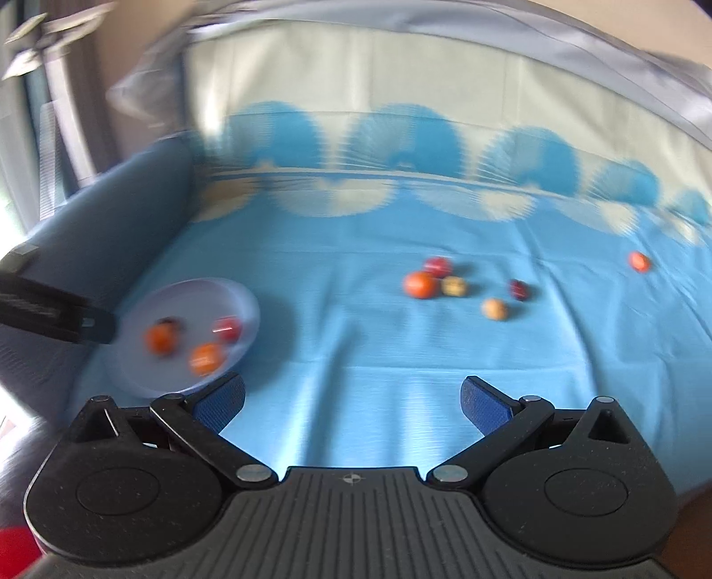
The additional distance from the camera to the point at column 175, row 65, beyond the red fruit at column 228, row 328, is 7 inches.
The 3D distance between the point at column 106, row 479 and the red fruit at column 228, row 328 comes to 14 inches.
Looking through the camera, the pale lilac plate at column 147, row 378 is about 13 inches away.
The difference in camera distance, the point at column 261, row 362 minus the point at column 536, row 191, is -11 inches.
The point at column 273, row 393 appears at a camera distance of 13 inches.
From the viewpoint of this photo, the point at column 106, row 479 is 2 inches away.
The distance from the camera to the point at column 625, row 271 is 18 inches.
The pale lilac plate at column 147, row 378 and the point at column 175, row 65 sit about 28 inches from each other.
